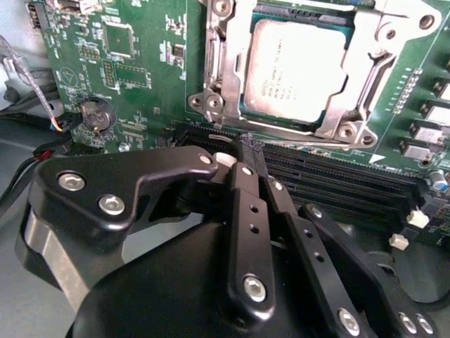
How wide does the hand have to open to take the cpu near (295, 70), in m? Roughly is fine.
Roughly 0.04 meters.

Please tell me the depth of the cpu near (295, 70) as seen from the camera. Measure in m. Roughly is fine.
It's about 0.13 meters away.

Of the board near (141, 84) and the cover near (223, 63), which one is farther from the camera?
The board is the more distant one.

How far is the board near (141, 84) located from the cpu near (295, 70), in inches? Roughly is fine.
Somewhere around 3 inches.

